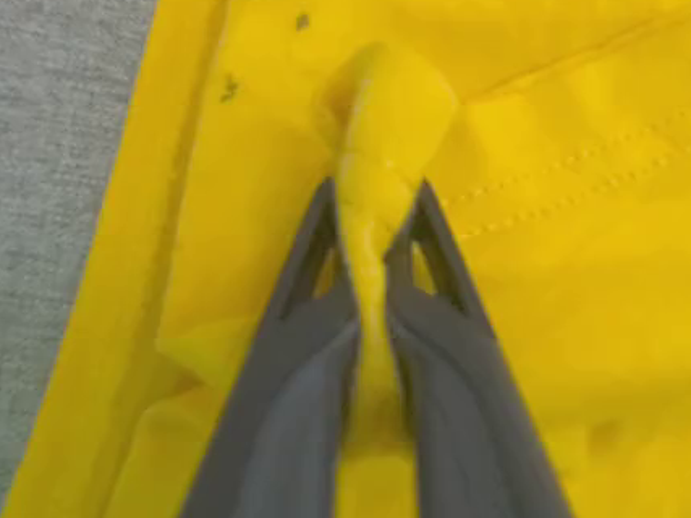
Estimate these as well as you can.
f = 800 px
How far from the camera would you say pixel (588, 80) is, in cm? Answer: roughly 12.1cm
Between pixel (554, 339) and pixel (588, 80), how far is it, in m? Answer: roughly 0.041m
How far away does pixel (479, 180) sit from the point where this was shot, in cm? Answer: roughly 11.7cm
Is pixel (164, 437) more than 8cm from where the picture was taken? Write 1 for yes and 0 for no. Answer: 1
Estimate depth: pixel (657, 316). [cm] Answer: roughly 11.8cm
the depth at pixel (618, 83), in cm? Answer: roughly 12.1cm
